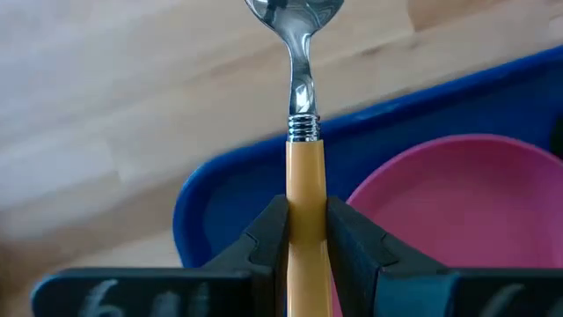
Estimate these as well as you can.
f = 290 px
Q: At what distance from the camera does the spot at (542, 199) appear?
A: Roughly 25.1 cm
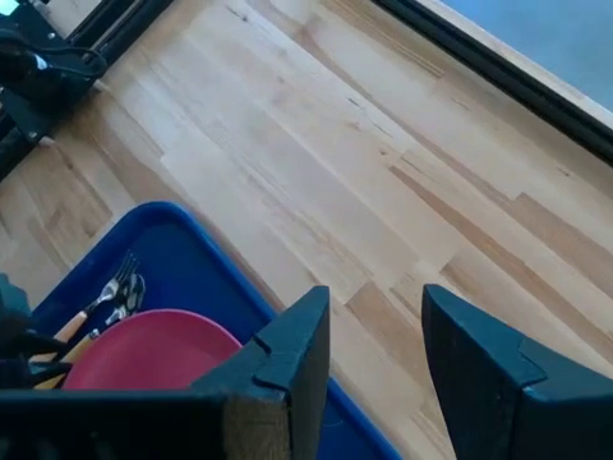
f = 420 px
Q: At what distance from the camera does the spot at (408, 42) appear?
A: Roughly 46.5 cm
